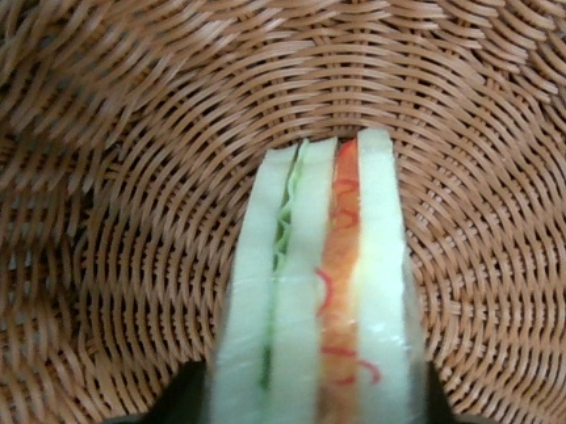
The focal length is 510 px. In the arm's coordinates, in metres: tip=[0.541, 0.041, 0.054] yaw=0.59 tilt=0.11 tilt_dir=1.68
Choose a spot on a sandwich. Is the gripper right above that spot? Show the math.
Sandwich: at (314, 330)
Going straight down, the gripper lands at: (312, 381)
Offset right in the image ≈ 0.002 m
Offset up in the image ≈ 0.024 m
Image right, in the arm's axes = (cos(yaw), sin(yaw)) = (cos(0.59), sin(0.59)) = (0.831, 0.556)
Image up, in the arm's axes = (-sin(yaw), cos(yaw)) = (-0.556, 0.831)
Move = offset right × image right + offset up × image up = 0.002 × (0.831, 0.556) + 0.024 × (-0.556, 0.831) = (-0.012, 0.021) m
New position = tip + move = (0.541, 0.041) + (-0.012, 0.021) = (0.529, 0.062) m
Distance to move = √((-0.012)² + 0.021²) = 0.024 m
Lined up (within 0.02 m)? 0.024 ≥ 0.02, so no
